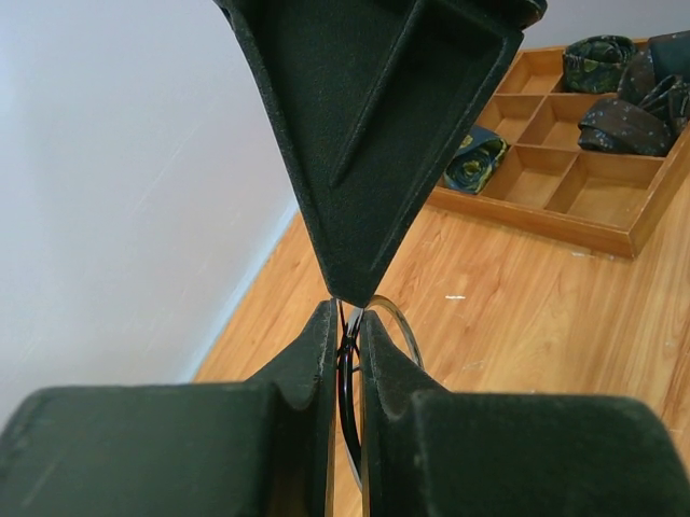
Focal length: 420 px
what's the gap in depth from the spot at (441, 43) to the spot at (177, 166)
Measure in centimeters. Roughly is fine.
Answer:
59
what's the gap in depth from the spot at (95, 402) to the spot at (81, 296)
Measure in centimeters. Roughly is fine.
Answer:
60
what's the gap in depth from the spot at (61, 38) to the spot at (188, 248)
Measure in centimeters. Roughly is fine.
Answer:
17
